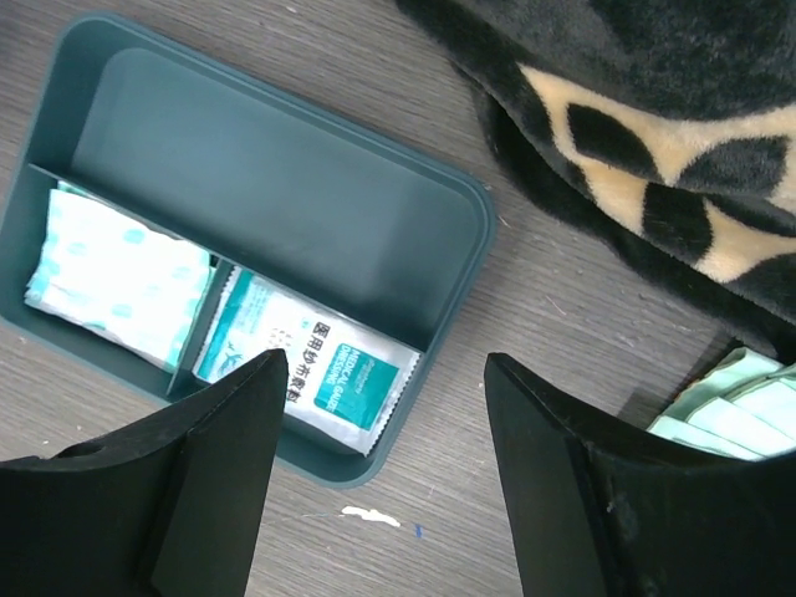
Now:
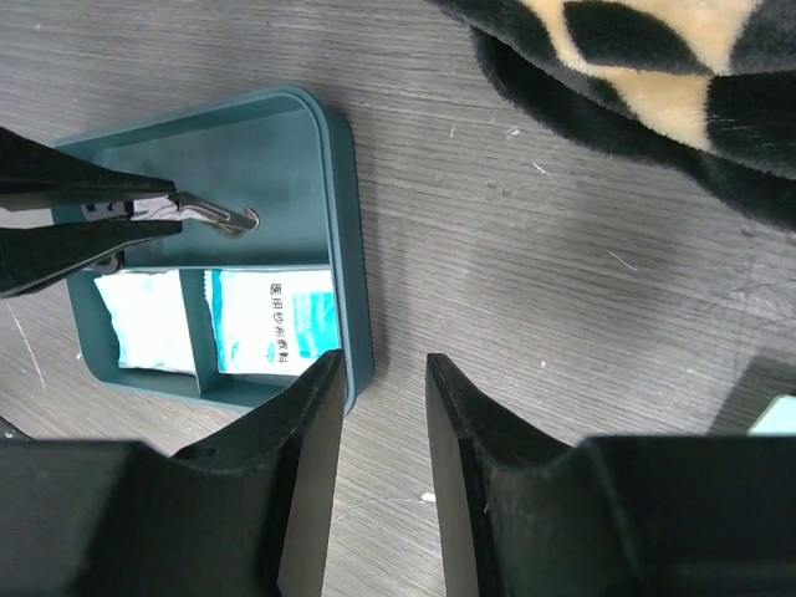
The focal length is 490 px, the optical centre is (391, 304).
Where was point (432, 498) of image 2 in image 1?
[355, 511]
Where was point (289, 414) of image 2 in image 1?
on the gripper
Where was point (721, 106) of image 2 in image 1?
[653, 205]
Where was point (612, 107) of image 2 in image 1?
[577, 187]
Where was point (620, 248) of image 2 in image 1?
[555, 295]
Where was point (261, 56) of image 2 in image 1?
[246, 53]
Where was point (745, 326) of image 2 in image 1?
[633, 365]
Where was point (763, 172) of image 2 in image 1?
[670, 256]
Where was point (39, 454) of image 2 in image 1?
on the gripper
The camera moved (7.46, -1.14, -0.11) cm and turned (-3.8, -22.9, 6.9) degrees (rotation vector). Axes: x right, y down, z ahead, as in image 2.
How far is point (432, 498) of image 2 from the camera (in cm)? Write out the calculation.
Match in image 1: (355, 511)
Lens distortion: small
Corrected for the turn = (355, 511) rotated by (3.8, 22.9, -6.9) degrees = (580, 476)
Shift in x = 580 - 432 = 148 px
Pixels from centre = 580 - 391 = 189 px
Depth = (focal length · move right - pixels from centre · move ahead) / shift = (490 · 7.46 - 189 · (-0.11)) / 148 = (3655.4 - (-20.79)) / 148 = 3676.19 / 148 = 24.8 cm
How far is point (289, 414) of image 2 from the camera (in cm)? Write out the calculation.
Match in image 1: it moves with the camera, so can't triangulate
Depth by eye ≈ 9.4 cm
